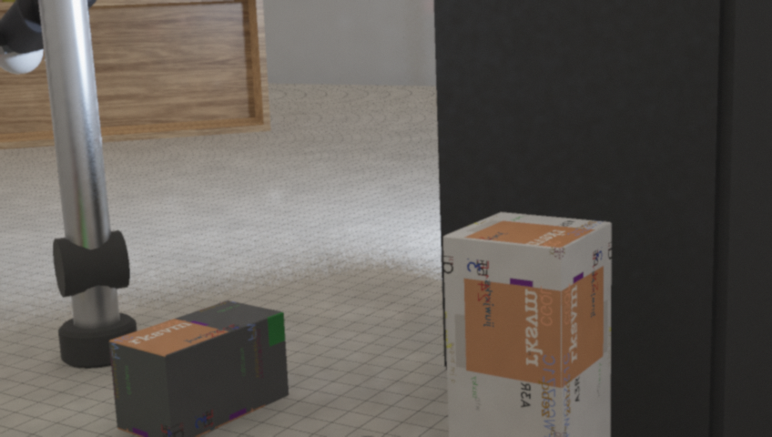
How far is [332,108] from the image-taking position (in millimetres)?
3094

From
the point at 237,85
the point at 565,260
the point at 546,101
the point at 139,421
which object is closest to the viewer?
the point at 565,260

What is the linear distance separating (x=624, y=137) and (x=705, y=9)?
109 mm

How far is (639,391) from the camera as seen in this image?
736mm

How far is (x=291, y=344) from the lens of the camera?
3.462ft

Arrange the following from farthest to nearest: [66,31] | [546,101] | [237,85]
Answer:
[237,85] → [66,31] → [546,101]

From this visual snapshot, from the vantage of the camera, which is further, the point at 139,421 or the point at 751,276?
the point at 139,421

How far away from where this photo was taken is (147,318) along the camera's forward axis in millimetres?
1160

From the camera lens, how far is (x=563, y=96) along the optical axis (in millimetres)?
767

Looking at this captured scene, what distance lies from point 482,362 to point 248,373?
1.028 ft

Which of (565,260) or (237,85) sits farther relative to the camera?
(237,85)

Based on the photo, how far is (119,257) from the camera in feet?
3.303

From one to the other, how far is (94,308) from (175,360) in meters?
0.225

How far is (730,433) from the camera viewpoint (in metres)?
0.678

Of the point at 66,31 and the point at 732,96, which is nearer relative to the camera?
the point at 732,96

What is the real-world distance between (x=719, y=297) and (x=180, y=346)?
0.402m

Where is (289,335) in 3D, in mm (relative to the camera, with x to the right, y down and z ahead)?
(-96, 117, 1083)

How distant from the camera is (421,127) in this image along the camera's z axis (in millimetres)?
2623

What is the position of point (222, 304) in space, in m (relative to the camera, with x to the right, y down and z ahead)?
(-0.142, 0.075, 0.935)

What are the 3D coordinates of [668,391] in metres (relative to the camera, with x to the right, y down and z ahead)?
(0.186, 0.113, 0.709)

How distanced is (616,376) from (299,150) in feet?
5.318

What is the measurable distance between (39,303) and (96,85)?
1575mm

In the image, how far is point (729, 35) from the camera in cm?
62.7
